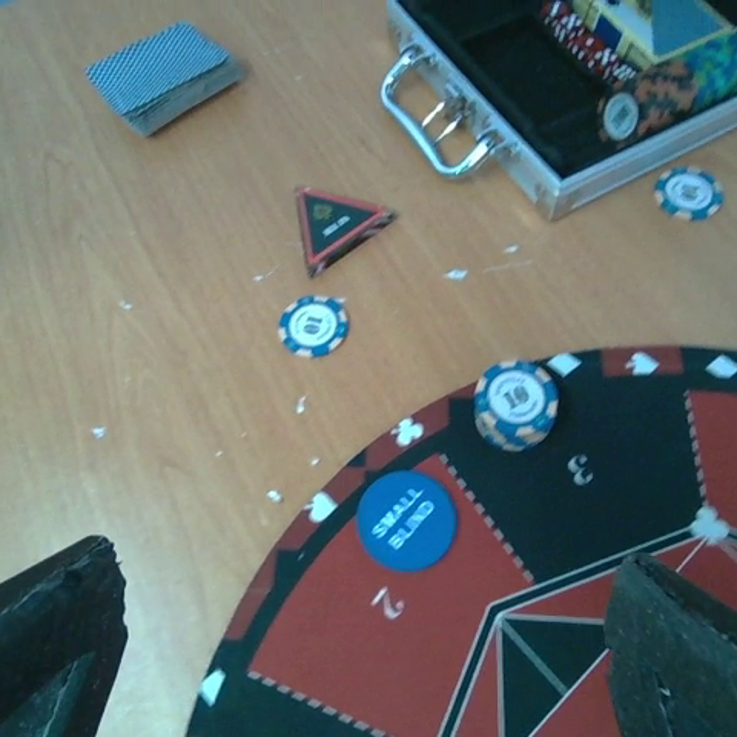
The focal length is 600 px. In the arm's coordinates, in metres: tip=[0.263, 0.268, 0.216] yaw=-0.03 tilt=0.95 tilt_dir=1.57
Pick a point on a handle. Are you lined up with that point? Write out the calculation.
Handle: pixel (412, 57)
Spot straight below the gripper: (390, 635)
Gap right in the image ~ 0.023 m
Gap up in the image ~ 0.357 m
Image right, in the arm's axes = (cos(yaw), sin(yaw)) = (cos(-0.03), sin(-0.03)) = (1.000, -0.030)
Image up, in the arm's axes = (-sin(yaw), cos(yaw)) = (0.030, 1.000)
Move = gap right * image right + gap up * image up = 0.023 * (1.000, -0.030) + 0.357 * (0.030, 1.000) = (0.034, 0.356) m
Goal = tip + move = (0.263, 0.268) + (0.034, 0.356) = (0.297, 0.624) m
Distance to move = sqrt(0.034**2 + 0.356**2) = 0.358 m
Lined up (within 0.02 m)? 0.358 >= 0.02, so no
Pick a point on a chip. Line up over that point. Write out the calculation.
Chip: pixel (312, 329)
Spot straight below the gripper: (390, 635)
Gap right in the image ~ -0.042 m
Gap up in the image ~ 0.163 m
Image right, in the arm's axes = (cos(yaw), sin(yaw)) = (cos(-0.03), sin(-0.03)) = (1.000, -0.030)
Image up, in the arm's axes = (-sin(yaw), cos(yaw)) = (0.030, 1.000)
Move = gap right * image right + gap up * image up = -0.042 * (1.000, -0.030) + 0.163 * (0.030, 1.000) = (-0.037, 0.164) m
Goal = tip + move = (0.263, 0.268) + (-0.037, 0.164) = (0.226, 0.432) m
Distance to move = sqrt((-0.037)**2 + 0.164**2) = 0.168 m
Lined up before moving (within 0.02 m)? 0.168 >= 0.02, so no
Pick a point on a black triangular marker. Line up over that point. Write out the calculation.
Black triangular marker: pixel (340, 223)
Spot straight below the gripper: (390, 635)
Gap right in the image ~ -0.026 m
Gap up in the image ~ 0.231 m
Image right, in the arm's axes = (cos(yaw), sin(yaw)) = (cos(-0.03), sin(-0.03)) = (1.000, -0.030)
Image up, in the arm's axes = (-sin(yaw), cos(yaw)) = (0.030, 1.000)
Move = gap right * image right + gap up * image up = -0.026 * (1.000, -0.030) + 0.231 * (0.030, 1.000) = (-0.019, 0.232) m
Goal = tip + move = (0.263, 0.268) + (-0.019, 0.232) = (0.244, 0.500) m
Distance to move = sqrt((-0.019)**2 + 0.232**2) = 0.233 m
Lined up before moving (within 0.02 m)? 0.233 >= 0.02, so no
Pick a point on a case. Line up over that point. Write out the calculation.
Case: pixel (538, 80)
Spot straight below the gripper: (390, 635)
Gap right in the image ~ 0.110 m
Gap up in the image ~ 0.348 m
Image right, in the arm's axes = (cos(yaw), sin(yaw)) = (cos(-0.03), sin(-0.03)) = (1.000, -0.030)
Image up, in the arm's axes = (-sin(yaw), cos(yaw)) = (0.030, 1.000)
Move = gap right * image right + gap up * image up = 0.110 * (1.000, -0.030) + 0.348 * (0.030, 1.000) = (0.120, 0.345) m
Goal = tip + move = (0.263, 0.268) + (0.120, 0.345) = (0.383, 0.613) m
Distance to move = sqrt(0.120**2 + 0.345**2) = 0.365 m
Lined up before moving (within 0.02 m)? 0.365 >= 0.02, so no
